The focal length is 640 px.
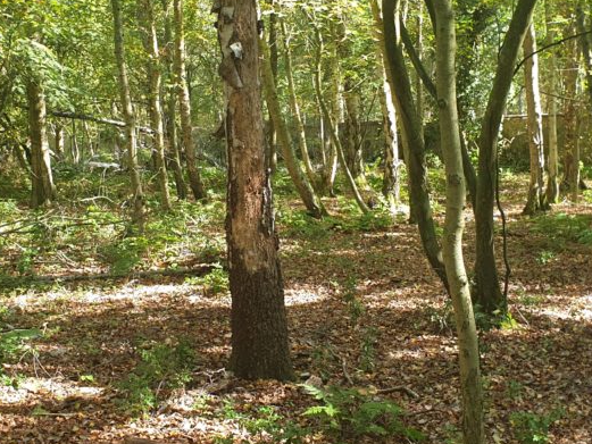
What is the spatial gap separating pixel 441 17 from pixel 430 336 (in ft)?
14.7

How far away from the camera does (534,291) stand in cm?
828

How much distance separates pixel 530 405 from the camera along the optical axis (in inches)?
209

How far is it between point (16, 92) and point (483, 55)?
14.5 meters

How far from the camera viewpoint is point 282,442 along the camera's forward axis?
4677mm

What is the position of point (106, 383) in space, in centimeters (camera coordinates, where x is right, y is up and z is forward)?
(-165, -139, 568)

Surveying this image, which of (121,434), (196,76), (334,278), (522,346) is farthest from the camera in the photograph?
(196,76)

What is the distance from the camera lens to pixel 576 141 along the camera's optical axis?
48.3 feet

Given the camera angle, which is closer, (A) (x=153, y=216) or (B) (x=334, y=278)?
(B) (x=334, y=278)

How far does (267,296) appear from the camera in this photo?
537cm

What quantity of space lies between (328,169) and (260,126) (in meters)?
12.0

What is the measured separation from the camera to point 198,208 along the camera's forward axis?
45.9ft

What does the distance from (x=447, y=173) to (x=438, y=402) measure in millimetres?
3044

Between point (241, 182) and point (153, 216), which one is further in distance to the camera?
point (153, 216)

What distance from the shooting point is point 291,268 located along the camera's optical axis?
972 cm

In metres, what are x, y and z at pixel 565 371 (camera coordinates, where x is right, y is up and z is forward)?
(2.44, -1.35, 5.92)

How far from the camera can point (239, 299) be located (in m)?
5.40

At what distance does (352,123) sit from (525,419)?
14766 mm

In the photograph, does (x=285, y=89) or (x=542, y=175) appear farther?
(x=285, y=89)

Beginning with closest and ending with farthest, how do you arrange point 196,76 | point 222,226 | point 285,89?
point 222,226
point 285,89
point 196,76

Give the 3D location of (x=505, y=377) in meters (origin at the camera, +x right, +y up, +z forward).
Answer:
(1.85, -1.37, 5.79)

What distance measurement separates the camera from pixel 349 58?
54.2ft

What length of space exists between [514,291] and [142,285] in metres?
4.86
